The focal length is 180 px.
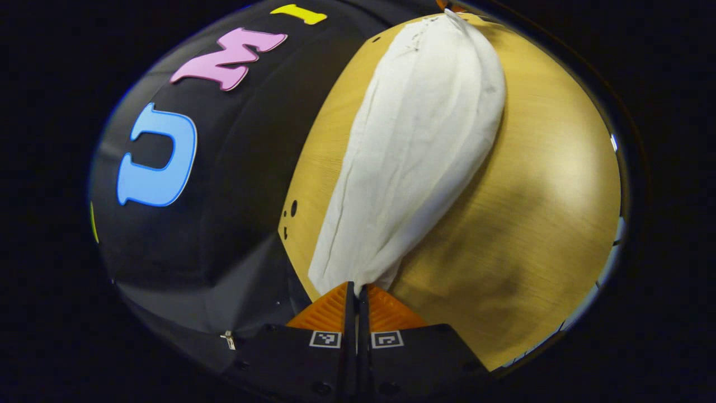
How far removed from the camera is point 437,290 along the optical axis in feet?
0.42

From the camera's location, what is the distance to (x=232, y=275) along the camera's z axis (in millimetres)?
477

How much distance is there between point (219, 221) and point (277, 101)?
18.19 inches

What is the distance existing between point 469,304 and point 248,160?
595mm

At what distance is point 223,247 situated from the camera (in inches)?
18.29

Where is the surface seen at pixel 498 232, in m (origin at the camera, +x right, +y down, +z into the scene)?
(0.108, 0.025, 0.104)

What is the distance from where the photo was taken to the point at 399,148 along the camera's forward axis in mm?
205

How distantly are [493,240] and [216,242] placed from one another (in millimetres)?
663

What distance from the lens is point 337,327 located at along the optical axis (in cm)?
7.7

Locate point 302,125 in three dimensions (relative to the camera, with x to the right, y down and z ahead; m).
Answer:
(-0.189, -0.311, 0.543)

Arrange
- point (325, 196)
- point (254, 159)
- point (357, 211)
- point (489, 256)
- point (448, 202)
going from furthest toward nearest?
point (254, 159), point (325, 196), point (357, 211), point (448, 202), point (489, 256)

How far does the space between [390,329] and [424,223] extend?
0.10 m

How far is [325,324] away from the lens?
0.08 metres

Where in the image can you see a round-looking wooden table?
(531, 196)

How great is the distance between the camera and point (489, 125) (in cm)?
11.1

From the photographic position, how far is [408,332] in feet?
0.21

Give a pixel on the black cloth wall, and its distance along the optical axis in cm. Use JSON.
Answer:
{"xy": [240, 184], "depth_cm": 46.1}

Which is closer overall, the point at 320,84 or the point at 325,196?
the point at 325,196

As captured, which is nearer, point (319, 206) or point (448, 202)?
point (448, 202)
